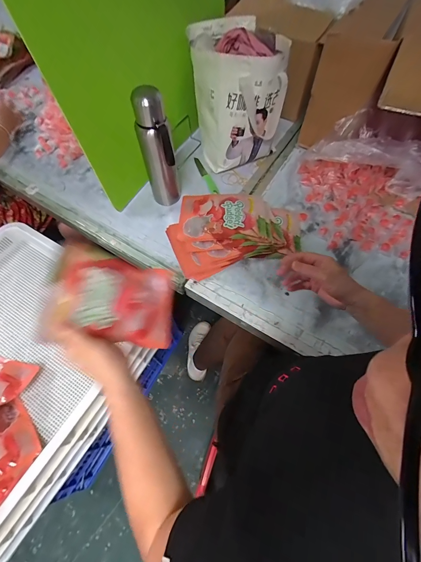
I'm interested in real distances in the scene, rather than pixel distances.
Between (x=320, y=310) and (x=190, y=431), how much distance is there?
2.569 feet

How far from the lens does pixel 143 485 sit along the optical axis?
0.34 metres

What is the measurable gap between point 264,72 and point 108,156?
15.36 inches

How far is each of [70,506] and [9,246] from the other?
95.8 cm

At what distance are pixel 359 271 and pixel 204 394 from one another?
0.81m

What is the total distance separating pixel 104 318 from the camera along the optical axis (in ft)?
1.41

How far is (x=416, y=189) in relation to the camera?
708mm

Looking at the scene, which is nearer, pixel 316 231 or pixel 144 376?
pixel 316 231

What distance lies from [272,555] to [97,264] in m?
0.46

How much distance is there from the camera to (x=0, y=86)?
3.307 ft

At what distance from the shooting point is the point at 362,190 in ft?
2.39

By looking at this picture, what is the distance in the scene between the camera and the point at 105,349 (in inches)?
15.81

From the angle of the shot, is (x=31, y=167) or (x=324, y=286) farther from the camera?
(x=31, y=167)

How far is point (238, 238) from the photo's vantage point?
26.09 inches

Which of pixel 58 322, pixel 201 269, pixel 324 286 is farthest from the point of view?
pixel 201 269

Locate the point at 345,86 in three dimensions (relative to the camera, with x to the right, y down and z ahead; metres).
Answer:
(0.388, -0.558, 0.766)

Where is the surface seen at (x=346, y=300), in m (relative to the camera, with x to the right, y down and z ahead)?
(0.231, 0.033, 0.454)

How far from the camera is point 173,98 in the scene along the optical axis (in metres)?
0.77

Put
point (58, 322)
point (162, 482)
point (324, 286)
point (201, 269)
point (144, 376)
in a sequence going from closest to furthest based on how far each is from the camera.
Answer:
point (162, 482), point (58, 322), point (324, 286), point (201, 269), point (144, 376)

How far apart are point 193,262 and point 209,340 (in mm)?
516

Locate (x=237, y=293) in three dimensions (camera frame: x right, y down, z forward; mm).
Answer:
(65, 29, 634)

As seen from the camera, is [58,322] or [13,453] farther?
[13,453]

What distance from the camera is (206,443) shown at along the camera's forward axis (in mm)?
1063
